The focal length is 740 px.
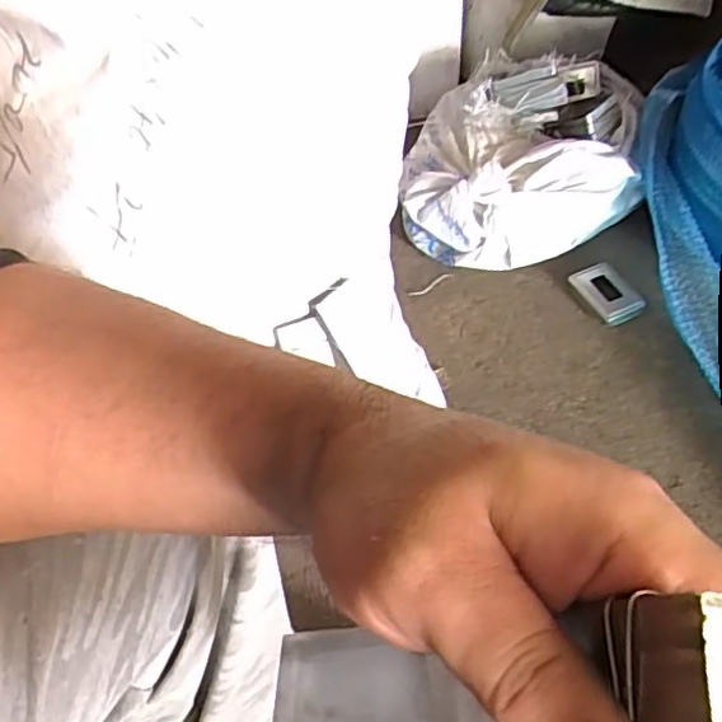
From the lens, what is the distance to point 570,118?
1.083 m

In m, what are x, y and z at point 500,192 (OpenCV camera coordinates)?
(0.196, -0.237, 1.034)

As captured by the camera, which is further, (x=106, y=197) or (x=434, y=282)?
(x=434, y=282)

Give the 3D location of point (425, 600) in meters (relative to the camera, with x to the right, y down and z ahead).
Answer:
(0.015, 0.057, 0.175)

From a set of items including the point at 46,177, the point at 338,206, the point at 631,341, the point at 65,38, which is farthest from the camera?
the point at 631,341

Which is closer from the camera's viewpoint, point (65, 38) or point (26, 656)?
point (26, 656)

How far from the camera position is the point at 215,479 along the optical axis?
0.815ft

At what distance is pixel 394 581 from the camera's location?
0.177m

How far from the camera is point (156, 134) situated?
56.4 cm

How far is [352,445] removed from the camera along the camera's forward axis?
0.704 ft

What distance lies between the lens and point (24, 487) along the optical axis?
10.57 inches

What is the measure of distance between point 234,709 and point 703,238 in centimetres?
83.7

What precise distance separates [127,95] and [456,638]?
0.496m

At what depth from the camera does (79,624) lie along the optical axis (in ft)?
1.127

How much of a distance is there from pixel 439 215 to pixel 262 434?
852mm

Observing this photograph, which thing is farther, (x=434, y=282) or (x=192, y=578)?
(x=434, y=282)

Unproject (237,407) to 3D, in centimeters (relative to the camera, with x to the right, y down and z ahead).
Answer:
(-4.1, 1.5, 24.3)

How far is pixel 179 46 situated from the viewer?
53.5 centimetres

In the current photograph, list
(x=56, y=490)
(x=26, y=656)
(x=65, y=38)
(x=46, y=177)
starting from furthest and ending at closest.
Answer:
(x=46, y=177)
(x=65, y=38)
(x=26, y=656)
(x=56, y=490)

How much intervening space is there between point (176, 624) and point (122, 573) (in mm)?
84

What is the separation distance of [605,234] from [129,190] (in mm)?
789

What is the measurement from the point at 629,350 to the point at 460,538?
0.894 metres

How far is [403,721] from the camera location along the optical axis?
26.3 centimetres
